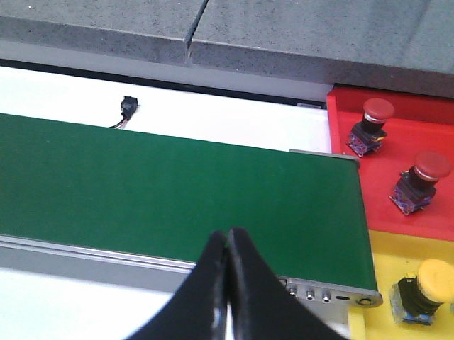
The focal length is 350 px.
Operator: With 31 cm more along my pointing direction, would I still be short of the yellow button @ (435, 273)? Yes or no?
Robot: no
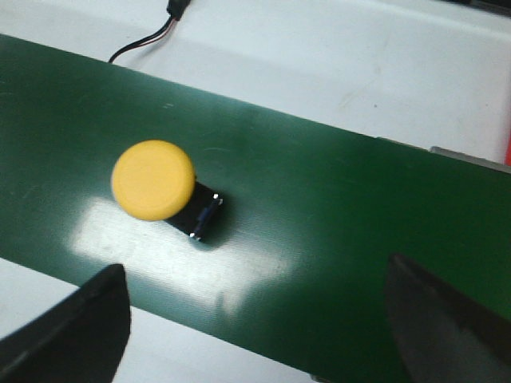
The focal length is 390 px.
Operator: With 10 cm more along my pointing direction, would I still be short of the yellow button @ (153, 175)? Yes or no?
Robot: no
